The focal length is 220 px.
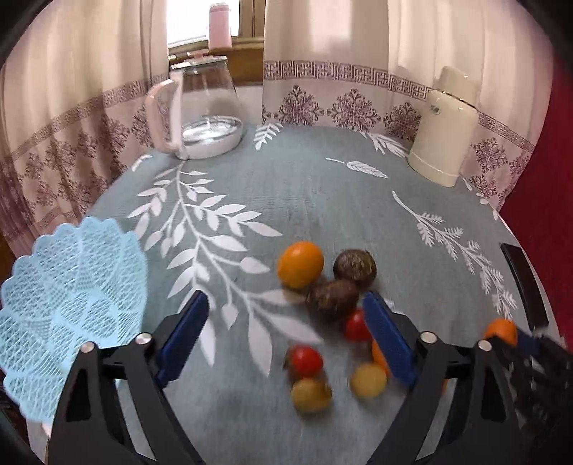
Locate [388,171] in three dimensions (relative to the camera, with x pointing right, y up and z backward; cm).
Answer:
(19.1, 11.5, -36.1)

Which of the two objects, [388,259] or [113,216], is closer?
[388,259]

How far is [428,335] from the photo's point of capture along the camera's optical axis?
0.067m

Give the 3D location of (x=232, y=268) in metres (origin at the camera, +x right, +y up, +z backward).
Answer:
(-0.050, -0.033, -0.209)

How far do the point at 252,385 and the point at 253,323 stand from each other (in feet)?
0.174

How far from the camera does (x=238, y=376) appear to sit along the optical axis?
13.7 centimetres

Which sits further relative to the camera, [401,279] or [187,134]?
[187,134]

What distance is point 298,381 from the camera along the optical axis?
0.126 m

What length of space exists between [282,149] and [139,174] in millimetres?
272

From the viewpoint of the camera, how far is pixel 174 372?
65mm

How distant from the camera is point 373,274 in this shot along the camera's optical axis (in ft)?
0.627

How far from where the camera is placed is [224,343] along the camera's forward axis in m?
0.156

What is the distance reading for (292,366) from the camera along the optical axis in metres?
0.130

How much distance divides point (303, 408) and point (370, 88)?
0.641 m

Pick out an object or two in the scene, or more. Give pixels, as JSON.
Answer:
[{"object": "basket", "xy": [71, 304]}]

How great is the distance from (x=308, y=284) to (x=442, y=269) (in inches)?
6.66

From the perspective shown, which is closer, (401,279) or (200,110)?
(401,279)

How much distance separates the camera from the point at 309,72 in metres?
0.451
